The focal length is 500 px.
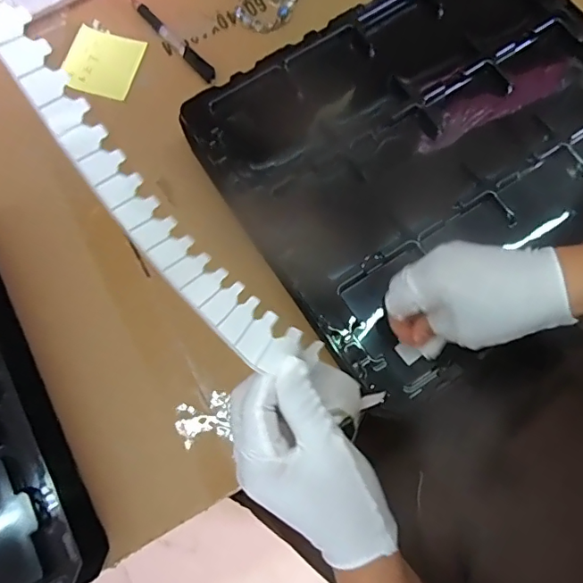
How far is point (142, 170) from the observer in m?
0.510

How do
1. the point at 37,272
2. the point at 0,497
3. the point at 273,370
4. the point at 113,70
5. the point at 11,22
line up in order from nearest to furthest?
the point at 273,370 < the point at 11,22 < the point at 0,497 < the point at 37,272 < the point at 113,70

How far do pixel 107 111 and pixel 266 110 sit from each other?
0.575 ft

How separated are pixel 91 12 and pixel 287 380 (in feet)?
1.646

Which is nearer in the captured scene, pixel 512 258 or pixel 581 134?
pixel 512 258

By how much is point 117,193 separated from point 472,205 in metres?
0.287

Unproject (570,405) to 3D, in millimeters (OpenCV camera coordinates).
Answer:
(181, 74, 320)

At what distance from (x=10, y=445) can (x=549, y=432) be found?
40.0cm

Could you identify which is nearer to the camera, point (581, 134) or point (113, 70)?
point (581, 134)

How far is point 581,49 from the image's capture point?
46.7cm

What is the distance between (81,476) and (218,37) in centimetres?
46.2

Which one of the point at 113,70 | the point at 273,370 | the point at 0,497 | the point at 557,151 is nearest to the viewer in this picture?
the point at 273,370

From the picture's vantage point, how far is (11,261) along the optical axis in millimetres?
493

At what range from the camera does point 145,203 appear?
1.149 feet

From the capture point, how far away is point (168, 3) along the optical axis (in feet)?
1.862

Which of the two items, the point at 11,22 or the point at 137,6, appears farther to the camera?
the point at 137,6

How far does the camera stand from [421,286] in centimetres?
34.4

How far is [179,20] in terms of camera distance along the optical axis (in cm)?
56.1

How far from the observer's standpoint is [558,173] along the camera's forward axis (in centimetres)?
43.9

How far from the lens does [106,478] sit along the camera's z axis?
44.4 cm

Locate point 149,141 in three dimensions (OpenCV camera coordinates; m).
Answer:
(-0.145, -0.153, 0.526)

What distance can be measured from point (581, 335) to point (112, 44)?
0.538m

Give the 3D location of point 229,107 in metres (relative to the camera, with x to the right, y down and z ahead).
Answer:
(-0.056, -0.168, 0.468)
